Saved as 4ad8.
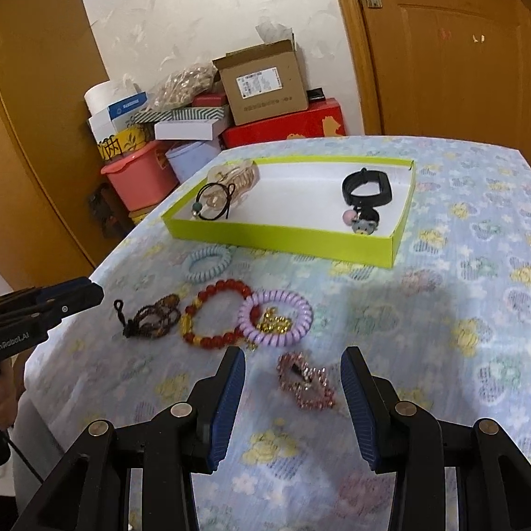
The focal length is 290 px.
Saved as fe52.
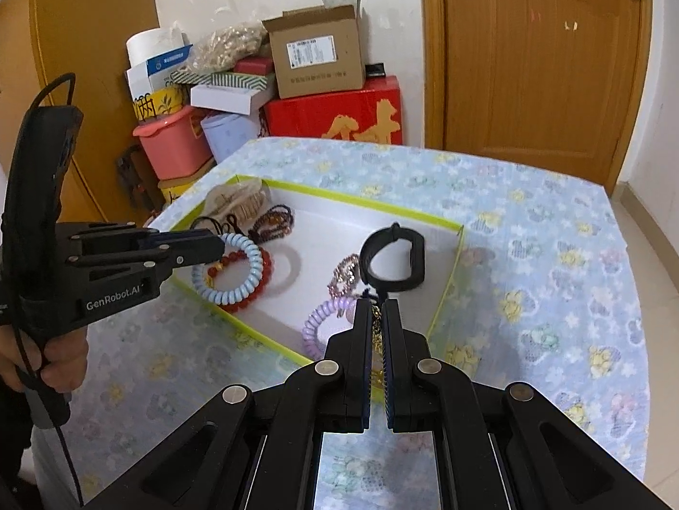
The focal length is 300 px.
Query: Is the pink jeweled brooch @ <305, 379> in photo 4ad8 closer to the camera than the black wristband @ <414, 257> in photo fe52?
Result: Yep.
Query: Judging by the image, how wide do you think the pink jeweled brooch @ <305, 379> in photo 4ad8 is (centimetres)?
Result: 3 cm.
